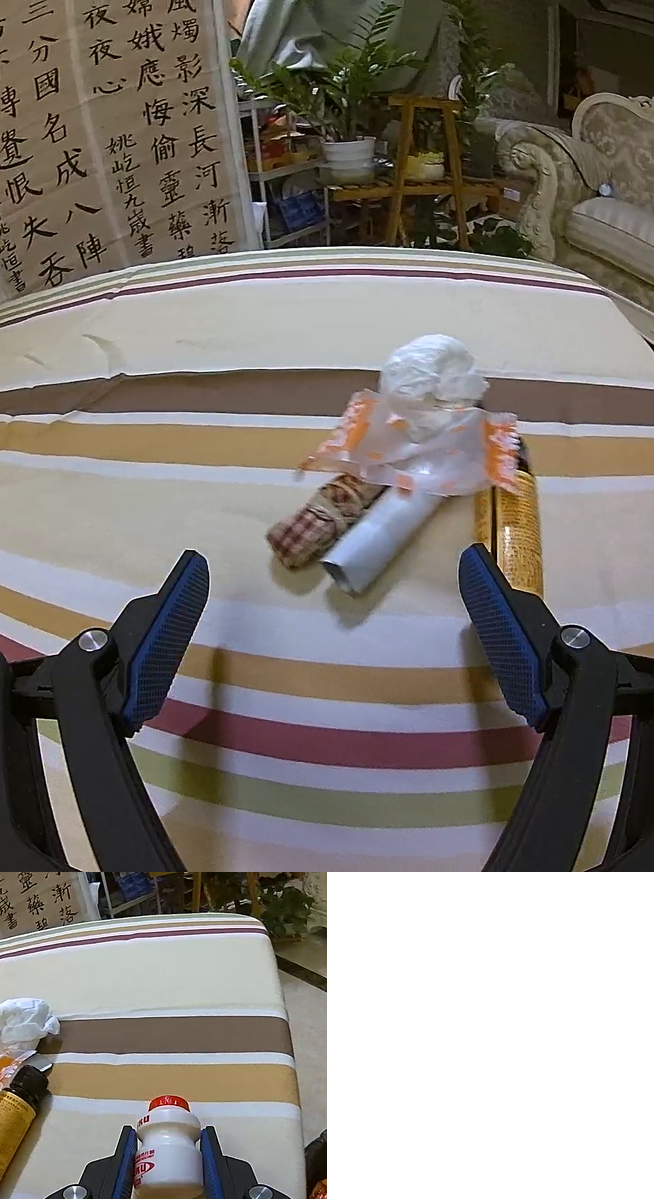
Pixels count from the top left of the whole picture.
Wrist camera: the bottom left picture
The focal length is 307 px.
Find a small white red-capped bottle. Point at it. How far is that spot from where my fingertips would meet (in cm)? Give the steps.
Where the fingertips would meet: at (172, 1144), depth ≈ 12.9 cm
Small white red-capped bottle: at (169, 1147), depth ≈ 10.4 cm
Ahead = object depth - fingertip depth = 10.4 - 12.9 = -2.5 cm
Right of the fingertips ≈ -0.1 cm
Down from the fingertips ≈ -0.6 cm
Total distance = sqrt(ahead^2 + right^2 + down^2) = sqrt((-2.5)^2 + (-0.1)^2 + (-0.6)^2) = 2.6 cm
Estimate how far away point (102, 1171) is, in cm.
9.1
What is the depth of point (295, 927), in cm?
113.1
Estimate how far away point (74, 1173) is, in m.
0.130
